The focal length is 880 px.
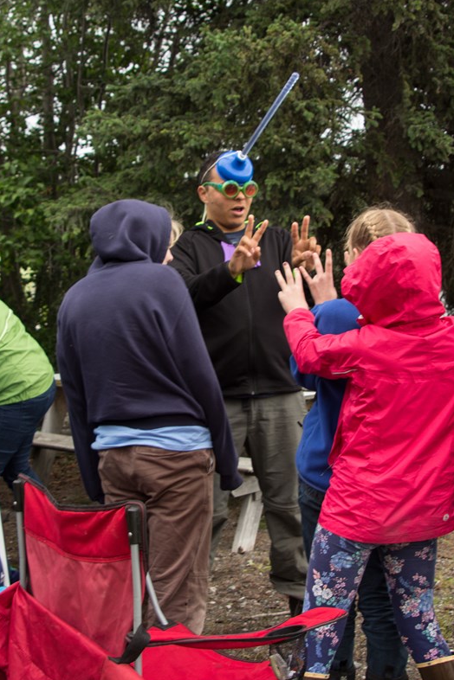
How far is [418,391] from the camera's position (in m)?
2.62

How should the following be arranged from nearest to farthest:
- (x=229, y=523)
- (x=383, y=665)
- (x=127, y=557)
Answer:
(x=127, y=557), (x=383, y=665), (x=229, y=523)

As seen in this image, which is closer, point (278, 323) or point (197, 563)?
point (197, 563)

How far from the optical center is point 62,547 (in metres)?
2.34

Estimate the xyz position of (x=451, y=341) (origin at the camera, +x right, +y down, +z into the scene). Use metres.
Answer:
(0.68, 0.00, 2.66)

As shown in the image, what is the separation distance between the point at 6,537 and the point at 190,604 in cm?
296

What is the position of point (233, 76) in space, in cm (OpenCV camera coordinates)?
(4, -177, 590)

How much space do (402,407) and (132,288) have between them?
0.92 metres

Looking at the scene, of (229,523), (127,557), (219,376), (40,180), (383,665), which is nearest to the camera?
(127,557)

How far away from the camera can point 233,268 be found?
3.38 m

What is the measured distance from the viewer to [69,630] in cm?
226

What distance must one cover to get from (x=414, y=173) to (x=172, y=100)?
191 cm

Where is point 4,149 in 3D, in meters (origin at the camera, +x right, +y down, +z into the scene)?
(-2.06, -1.77, 8.16)

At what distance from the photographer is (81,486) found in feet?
22.7

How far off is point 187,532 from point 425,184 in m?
4.99

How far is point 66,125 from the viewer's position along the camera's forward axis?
331 inches

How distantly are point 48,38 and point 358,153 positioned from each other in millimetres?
3295

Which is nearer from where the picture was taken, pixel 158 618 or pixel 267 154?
pixel 158 618

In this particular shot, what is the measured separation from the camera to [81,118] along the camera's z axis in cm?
803

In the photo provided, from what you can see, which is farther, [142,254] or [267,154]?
[267,154]

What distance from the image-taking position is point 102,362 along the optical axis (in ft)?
9.32

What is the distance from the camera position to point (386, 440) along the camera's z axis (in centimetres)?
263

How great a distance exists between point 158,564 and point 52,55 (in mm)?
6445
